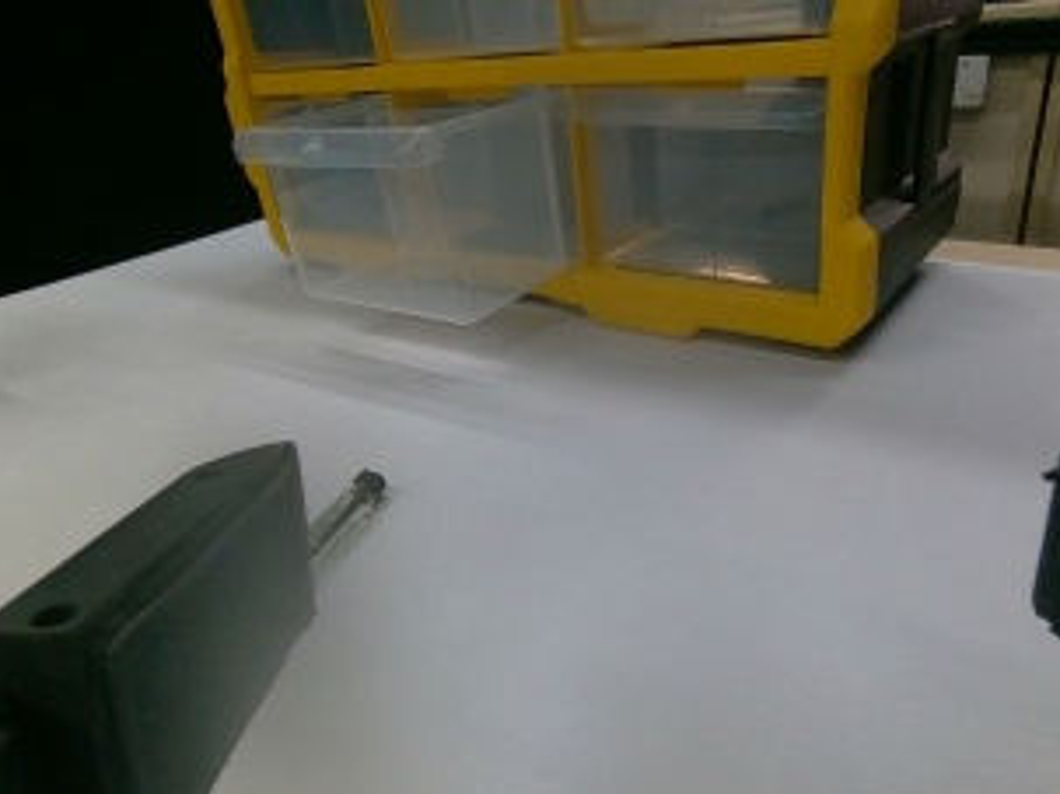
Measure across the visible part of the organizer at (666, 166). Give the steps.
True size: about 41.8 cm
Edge pixels: (250, 173), (960, 173)
Size in the image = 960 - 250 = 710 px
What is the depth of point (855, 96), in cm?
26.4
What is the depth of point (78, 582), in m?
0.062
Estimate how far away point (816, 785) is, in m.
0.150
